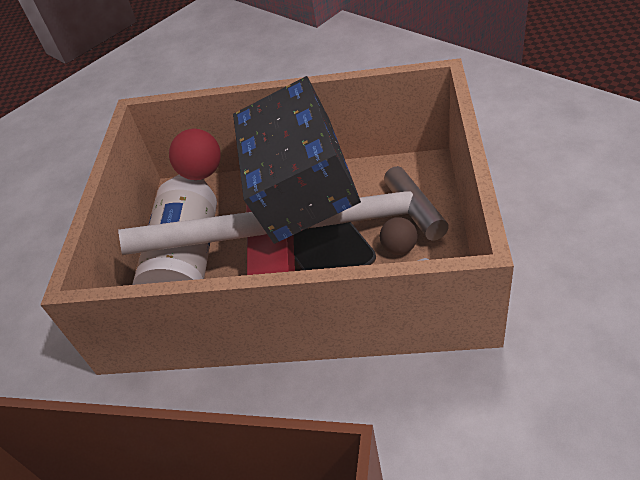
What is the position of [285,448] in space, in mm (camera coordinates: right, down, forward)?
(-22, 134, 402)

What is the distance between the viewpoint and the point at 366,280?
51.2 cm

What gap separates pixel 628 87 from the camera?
6.119 ft

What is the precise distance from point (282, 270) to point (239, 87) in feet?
0.774

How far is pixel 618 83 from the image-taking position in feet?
6.182

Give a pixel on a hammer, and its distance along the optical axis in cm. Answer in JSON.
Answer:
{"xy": [250, 227], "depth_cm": 62.9}

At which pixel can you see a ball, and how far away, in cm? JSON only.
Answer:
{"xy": [398, 236], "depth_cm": 64.5}

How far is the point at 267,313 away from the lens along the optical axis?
0.548m

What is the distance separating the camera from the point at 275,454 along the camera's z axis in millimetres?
412

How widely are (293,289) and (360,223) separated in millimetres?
211

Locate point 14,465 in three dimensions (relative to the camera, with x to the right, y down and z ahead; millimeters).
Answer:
(-243, 179, 498)

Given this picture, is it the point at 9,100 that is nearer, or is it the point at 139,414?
the point at 139,414

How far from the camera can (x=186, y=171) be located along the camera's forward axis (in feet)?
2.223

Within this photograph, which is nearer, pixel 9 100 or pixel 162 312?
pixel 162 312

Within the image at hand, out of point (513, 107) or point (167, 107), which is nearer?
point (167, 107)

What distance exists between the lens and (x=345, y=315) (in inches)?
21.60

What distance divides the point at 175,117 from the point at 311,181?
25.5 cm

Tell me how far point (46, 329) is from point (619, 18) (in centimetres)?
211.4

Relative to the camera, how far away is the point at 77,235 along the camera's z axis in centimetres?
59.4
